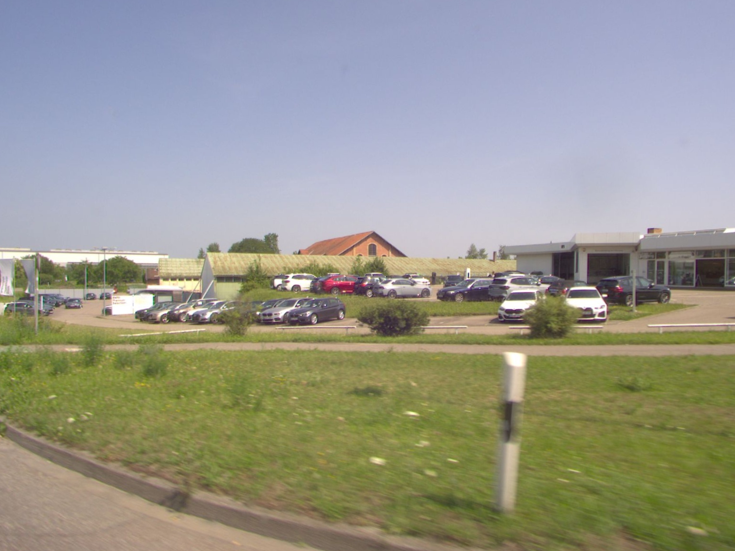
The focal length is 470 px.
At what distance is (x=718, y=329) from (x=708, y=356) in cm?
766

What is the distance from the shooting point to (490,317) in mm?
24367

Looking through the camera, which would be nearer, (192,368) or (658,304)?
(192,368)

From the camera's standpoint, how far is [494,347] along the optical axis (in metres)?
13.3

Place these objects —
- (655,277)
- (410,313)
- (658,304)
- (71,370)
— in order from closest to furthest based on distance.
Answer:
1. (71,370)
2. (410,313)
3. (658,304)
4. (655,277)

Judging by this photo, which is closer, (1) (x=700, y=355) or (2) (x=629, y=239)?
(1) (x=700, y=355)

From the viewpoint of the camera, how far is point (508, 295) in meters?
23.2

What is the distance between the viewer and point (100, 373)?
7.16 meters

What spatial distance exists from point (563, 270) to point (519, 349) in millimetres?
61016

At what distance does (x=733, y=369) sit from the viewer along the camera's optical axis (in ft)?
28.9

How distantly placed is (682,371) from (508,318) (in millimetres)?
12512

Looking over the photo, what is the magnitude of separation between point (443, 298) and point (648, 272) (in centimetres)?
2799

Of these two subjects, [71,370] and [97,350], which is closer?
[71,370]

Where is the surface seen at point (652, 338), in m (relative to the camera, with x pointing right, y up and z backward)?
(8.35, -1.77, -13.33)

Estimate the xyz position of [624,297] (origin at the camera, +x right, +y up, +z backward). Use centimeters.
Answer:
(1381, -111, -2451)

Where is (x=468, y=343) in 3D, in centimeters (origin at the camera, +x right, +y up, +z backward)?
(309, -202, -1421)

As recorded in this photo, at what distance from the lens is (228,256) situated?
6644cm

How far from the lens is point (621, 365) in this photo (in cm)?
966

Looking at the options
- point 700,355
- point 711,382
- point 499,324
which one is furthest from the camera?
point 499,324

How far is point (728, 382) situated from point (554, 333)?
6.63 meters

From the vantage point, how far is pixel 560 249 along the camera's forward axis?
2369 inches

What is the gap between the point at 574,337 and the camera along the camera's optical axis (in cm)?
1422

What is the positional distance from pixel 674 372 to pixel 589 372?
1.61 meters
